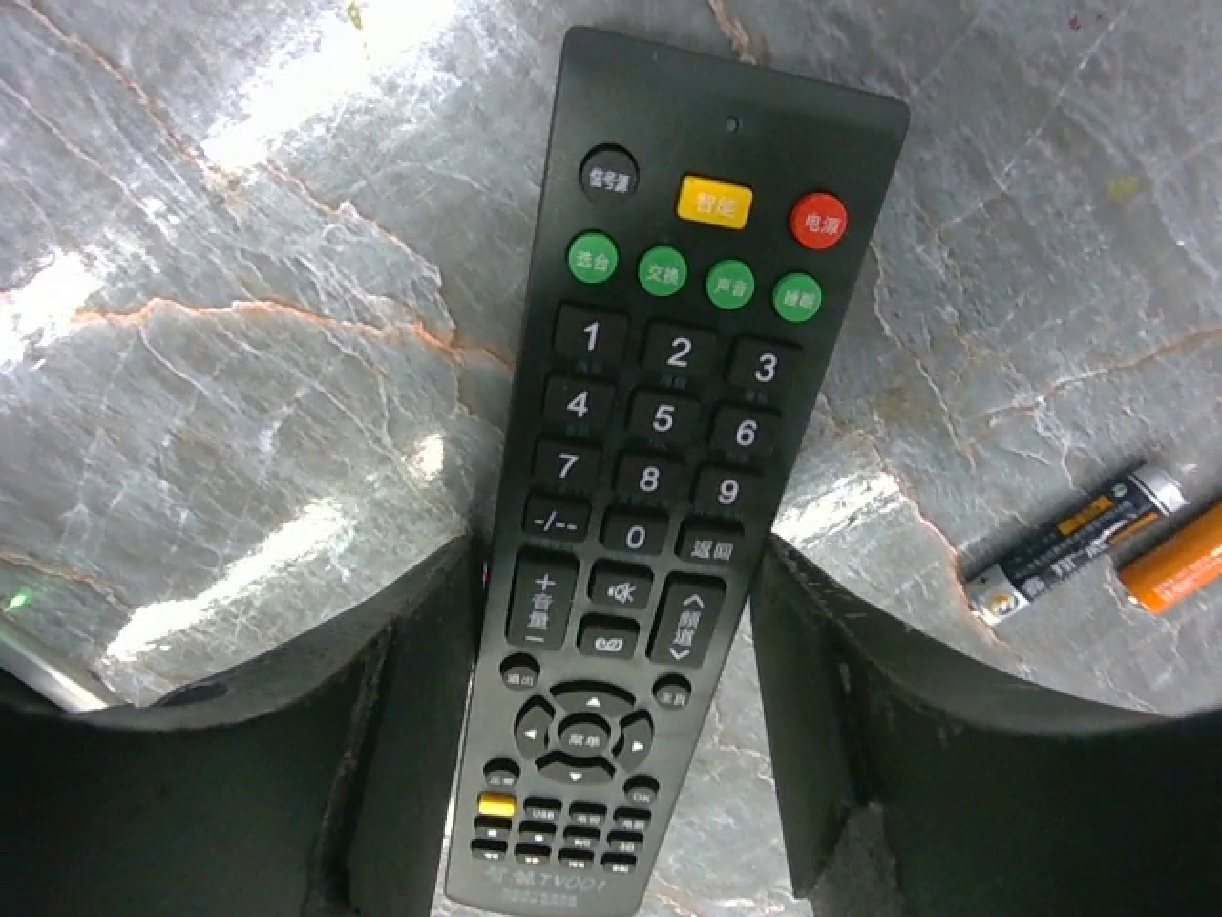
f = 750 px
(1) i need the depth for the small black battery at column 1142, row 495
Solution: approximately 13.6 centimetres
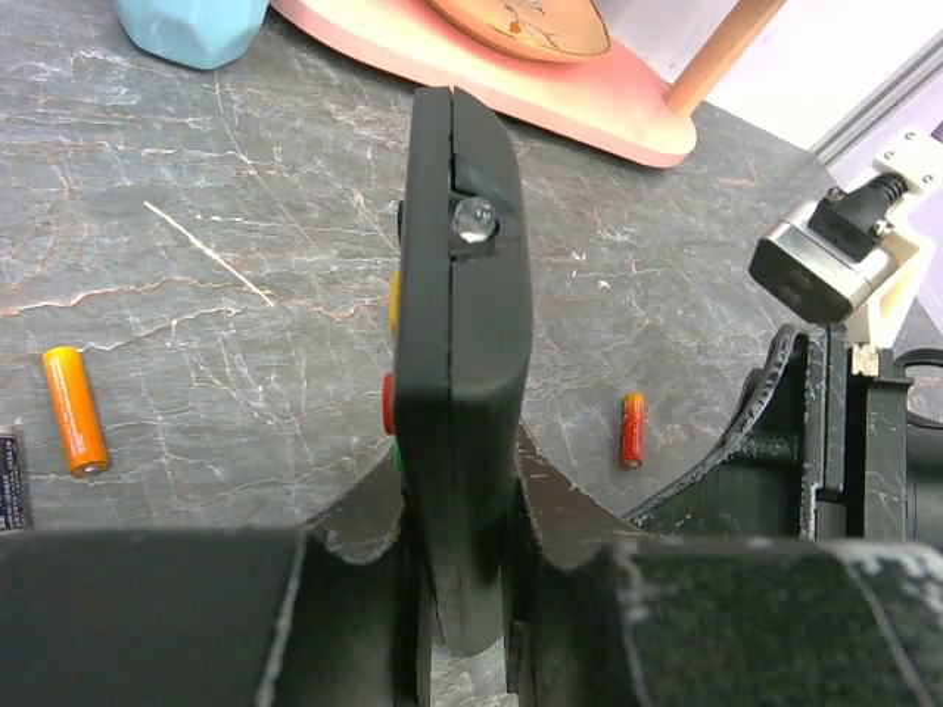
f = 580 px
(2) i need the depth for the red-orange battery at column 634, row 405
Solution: approximately 30.5 centimetres
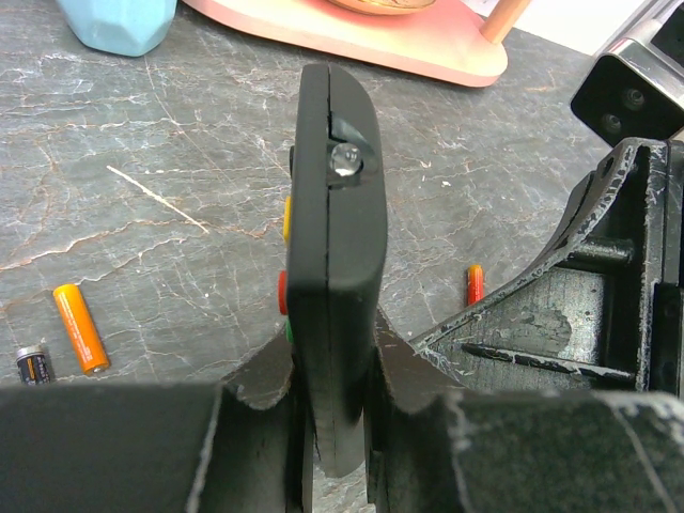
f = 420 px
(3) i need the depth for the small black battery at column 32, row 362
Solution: approximately 17.1 centimetres
